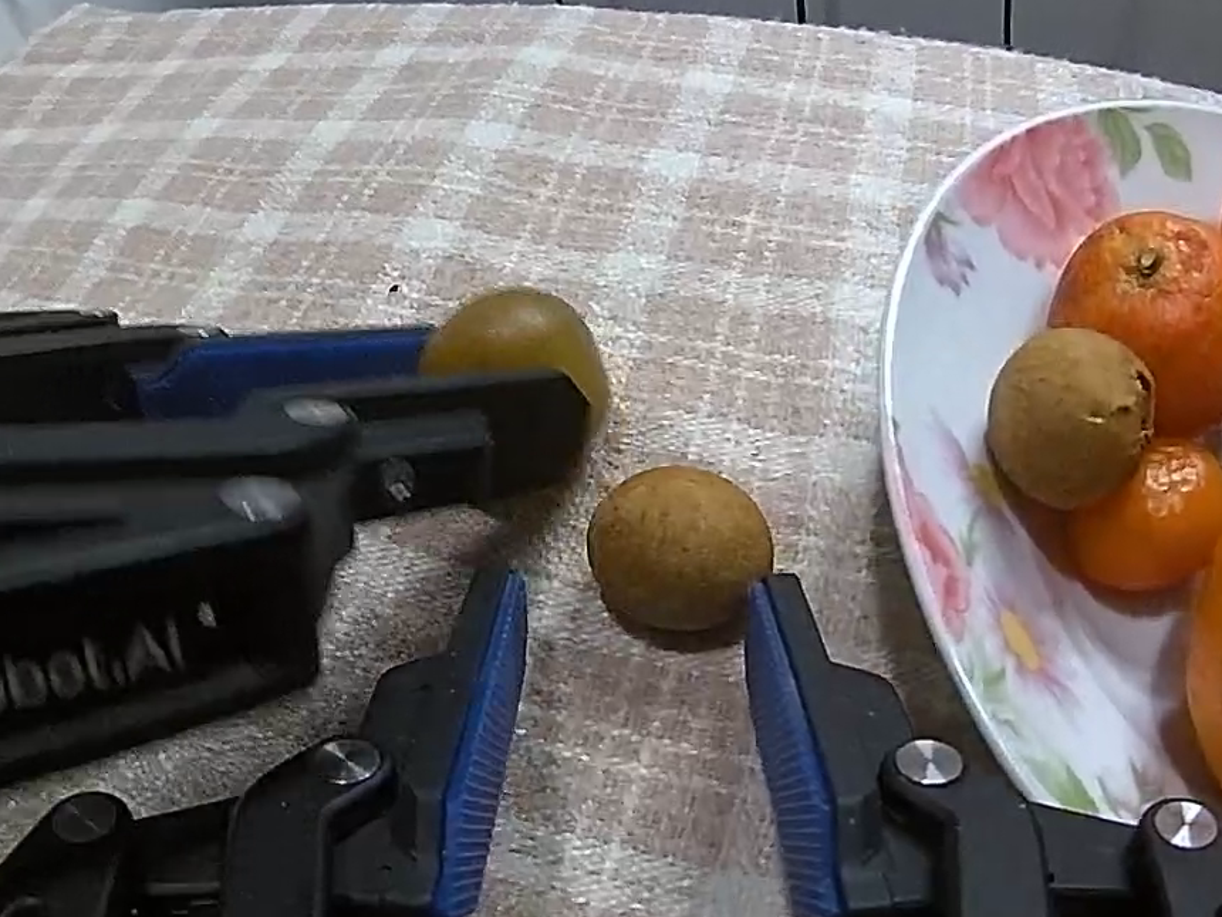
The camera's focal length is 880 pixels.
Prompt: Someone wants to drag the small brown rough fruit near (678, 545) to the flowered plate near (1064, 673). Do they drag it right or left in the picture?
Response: right

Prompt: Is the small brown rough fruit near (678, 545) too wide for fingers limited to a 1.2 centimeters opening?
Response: yep

